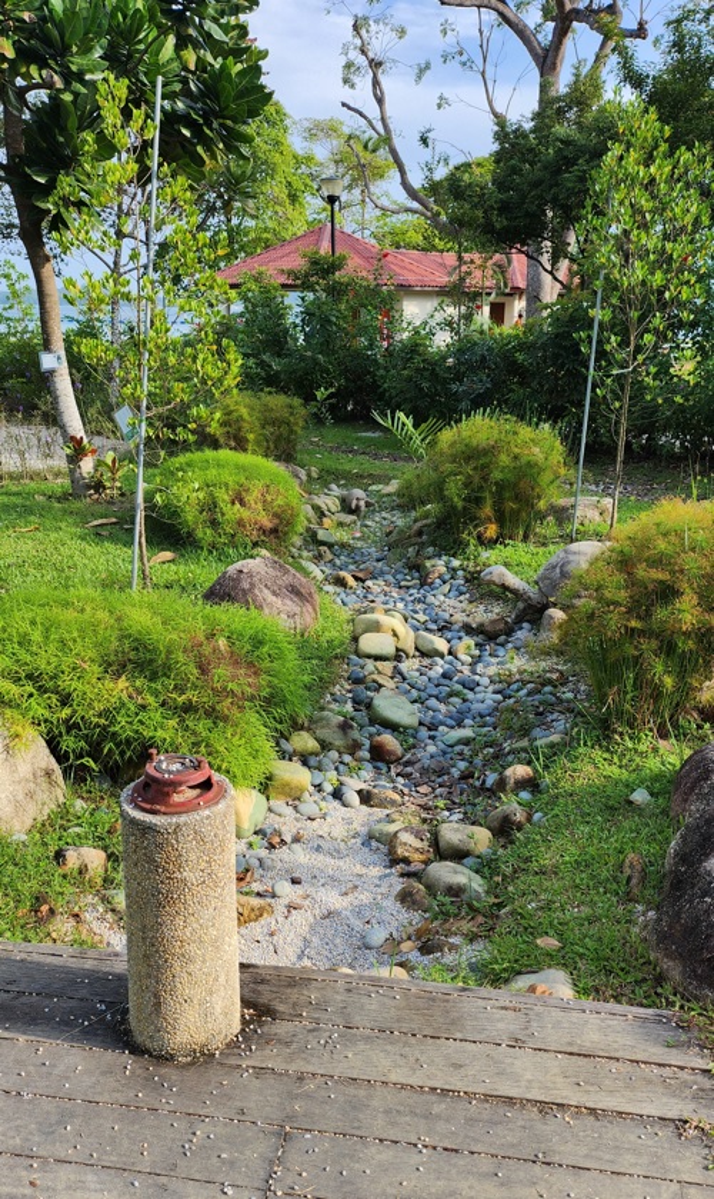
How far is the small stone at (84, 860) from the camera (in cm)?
339.6
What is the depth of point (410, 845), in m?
3.695
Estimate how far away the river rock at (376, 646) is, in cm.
567.0
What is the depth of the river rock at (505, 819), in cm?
376.8
